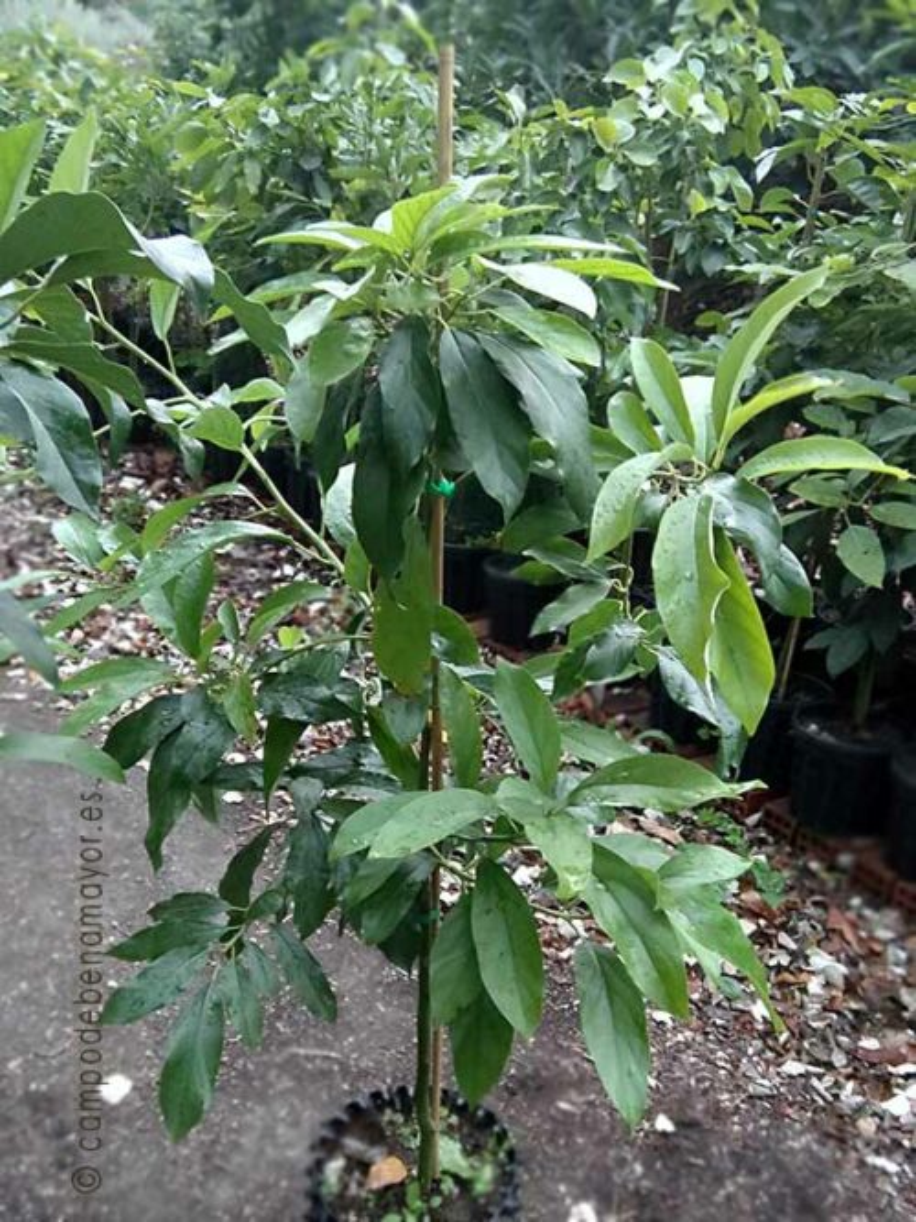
(1) 10cm of clearance, enough for the black plastic pot located at (839, 774)? Return a boolean.
Solution: False
(2) Looking at this photo, what's the depth of the light green young leaf located at (741, 643)? Give it in centimeters.
Solution: Depth: 133cm.
(3) I'd like the distance from the camera to the black plastic pot located at (839, 774). Give it in centimeters.
Solution: 271cm, roughly.
(4) From end to end, how long is the light green young leaf located at (741, 643)? Give it in centimeters.
Solution: around 17cm
(5) distance the black plastic pot located at (839, 774) and the light green young leaf located at (741, 643)
Give it in centimeters.
Solution: Close to 146cm.
